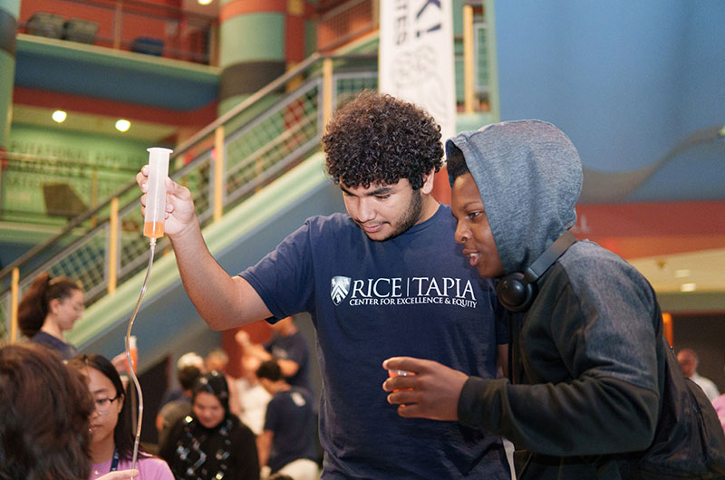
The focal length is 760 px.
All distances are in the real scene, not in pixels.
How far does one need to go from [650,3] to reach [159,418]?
5.22 m

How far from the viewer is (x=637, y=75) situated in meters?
5.71

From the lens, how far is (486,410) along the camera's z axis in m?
1.19

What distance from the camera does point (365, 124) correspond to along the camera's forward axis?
196 centimetres

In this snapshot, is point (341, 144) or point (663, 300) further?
point (663, 300)

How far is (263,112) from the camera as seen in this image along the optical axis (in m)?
7.29

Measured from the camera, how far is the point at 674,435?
126cm

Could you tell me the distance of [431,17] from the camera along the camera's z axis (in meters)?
5.88

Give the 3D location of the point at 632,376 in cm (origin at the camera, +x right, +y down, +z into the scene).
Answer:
(40, 20, 113)

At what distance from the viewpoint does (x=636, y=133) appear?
5.77m

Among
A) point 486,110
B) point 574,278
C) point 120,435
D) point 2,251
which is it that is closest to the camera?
point 574,278

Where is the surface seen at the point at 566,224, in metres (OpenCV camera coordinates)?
(0.36, -0.03, 1.35)

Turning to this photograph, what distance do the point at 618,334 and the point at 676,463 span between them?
0.28 metres

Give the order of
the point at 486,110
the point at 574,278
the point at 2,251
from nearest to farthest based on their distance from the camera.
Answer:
the point at 574,278 → the point at 486,110 → the point at 2,251

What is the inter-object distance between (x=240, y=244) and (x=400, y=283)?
15.2ft

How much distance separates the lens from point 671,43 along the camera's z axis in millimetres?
5691

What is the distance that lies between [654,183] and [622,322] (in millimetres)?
5293

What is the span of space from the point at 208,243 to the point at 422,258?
15.8 ft

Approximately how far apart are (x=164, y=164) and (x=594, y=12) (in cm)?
485

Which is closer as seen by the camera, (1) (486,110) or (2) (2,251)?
(1) (486,110)

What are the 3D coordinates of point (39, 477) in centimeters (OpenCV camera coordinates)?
(-58, 43, 136)

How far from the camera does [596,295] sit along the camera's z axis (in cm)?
118

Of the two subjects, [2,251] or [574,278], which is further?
[2,251]
